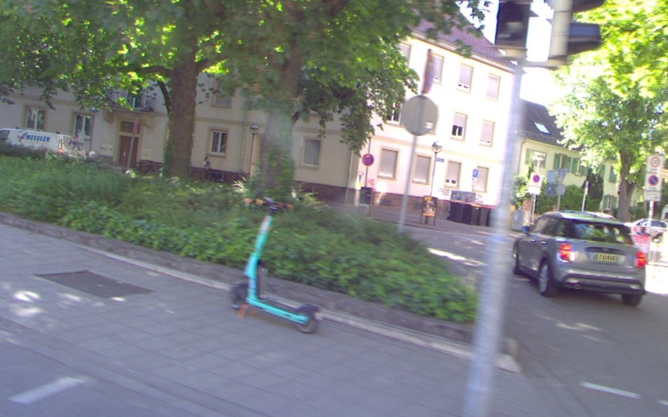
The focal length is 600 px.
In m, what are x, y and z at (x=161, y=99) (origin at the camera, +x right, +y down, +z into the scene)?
(-10.70, -6.65, 40.34)

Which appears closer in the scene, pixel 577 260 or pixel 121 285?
pixel 121 285

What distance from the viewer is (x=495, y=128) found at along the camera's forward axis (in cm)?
3968

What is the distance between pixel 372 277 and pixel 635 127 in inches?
1534

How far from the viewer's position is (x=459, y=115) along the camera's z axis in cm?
3793

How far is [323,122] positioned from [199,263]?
21190 millimetres

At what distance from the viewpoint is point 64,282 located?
7324mm

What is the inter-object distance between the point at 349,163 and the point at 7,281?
1095 inches

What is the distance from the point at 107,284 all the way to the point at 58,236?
270 centimetres

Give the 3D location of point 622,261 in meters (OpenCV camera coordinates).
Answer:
(4.64, 0.82, 9.09)

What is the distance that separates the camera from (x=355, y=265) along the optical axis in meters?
7.11

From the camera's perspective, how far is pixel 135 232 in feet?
29.6

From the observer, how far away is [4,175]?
12.4m

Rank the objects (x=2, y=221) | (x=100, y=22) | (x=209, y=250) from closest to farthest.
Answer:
(x=100, y=22)
(x=209, y=250)
(x=2, y=221)

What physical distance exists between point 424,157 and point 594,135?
43.3 feet

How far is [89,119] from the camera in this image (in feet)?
138

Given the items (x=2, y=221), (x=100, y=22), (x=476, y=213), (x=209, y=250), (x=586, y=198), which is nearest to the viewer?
(x=100, y=22)

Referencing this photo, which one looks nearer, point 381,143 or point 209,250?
point 209,250

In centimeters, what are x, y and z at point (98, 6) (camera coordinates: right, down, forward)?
(-266, -223, 742)

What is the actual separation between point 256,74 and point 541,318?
5.13 m

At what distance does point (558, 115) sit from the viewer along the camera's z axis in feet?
148

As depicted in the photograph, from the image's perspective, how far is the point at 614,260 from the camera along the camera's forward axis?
9.10 meters

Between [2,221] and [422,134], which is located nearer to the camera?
[422,134]
